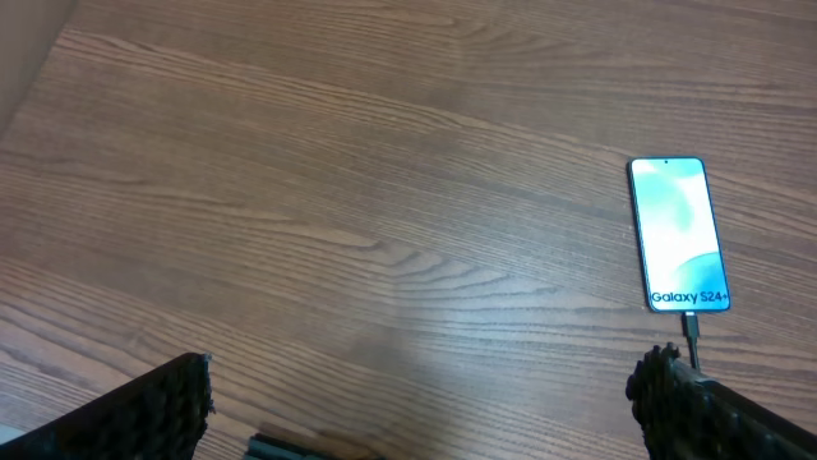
(1) Estimate the distance from the camera to the phone.
Solution: Estimated at 402 mm.
(2) How far does the phone sit to either side of the jaws?
Solution: Estimate: 266 mm to the right.
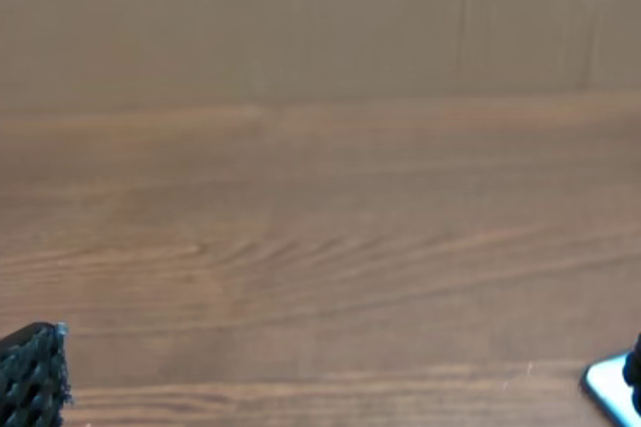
(3) Estimate the distance from the camera to the phone near x=609, y=390.
Solution: Estimated at 280 mm.
(4) How far does the phone near x=609, y=390 sit to either side of the jaws?
Solution: Estimate: 140 mm to the right.
